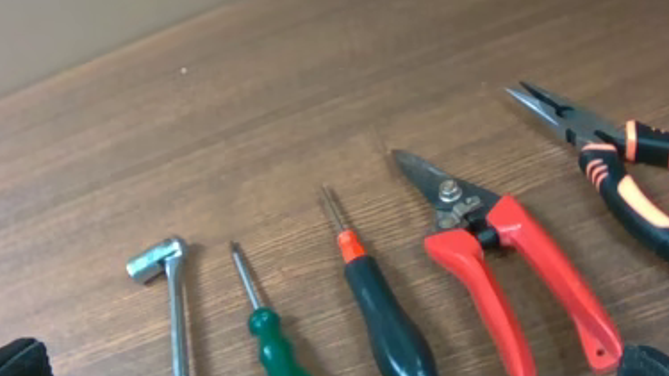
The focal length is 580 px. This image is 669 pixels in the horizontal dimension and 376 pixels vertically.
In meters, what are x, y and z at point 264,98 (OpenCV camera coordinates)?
(-0.053, -0.069, 0.443)

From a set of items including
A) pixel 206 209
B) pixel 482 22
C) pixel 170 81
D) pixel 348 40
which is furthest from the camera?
pixel 170 81

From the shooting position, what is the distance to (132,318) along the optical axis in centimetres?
32.7

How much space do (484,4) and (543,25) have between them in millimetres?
59

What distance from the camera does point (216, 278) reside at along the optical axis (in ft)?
1.08

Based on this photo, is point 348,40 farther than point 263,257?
Yes

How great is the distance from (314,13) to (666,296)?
1.236 feet

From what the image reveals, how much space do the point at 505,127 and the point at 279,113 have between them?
0.541 feet

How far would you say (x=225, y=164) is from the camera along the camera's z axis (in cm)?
39.9

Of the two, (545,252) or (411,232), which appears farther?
(411,232)

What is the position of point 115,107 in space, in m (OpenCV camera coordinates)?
(-0.194, -0.071, 0.508)

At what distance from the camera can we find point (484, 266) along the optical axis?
26.1cm

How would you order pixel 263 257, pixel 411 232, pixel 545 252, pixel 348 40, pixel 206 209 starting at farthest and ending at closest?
pixel 348 40 > pixel 206 209 > pixel 263 257 > pixel 411 232 > pixel 545 252

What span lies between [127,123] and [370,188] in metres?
0.24

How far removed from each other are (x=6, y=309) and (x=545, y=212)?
1.073 feet

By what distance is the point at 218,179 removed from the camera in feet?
1.29

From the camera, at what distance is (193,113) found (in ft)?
1.51

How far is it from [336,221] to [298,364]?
0.09 metres

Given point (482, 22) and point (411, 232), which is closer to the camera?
point (411, 232)

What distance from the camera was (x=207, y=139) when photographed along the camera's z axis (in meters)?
0.43

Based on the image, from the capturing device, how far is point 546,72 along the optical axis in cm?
36.4

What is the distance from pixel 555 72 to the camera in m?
0.36

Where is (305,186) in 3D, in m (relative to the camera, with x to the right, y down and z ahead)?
(-0.018, -0.001, 0.360)
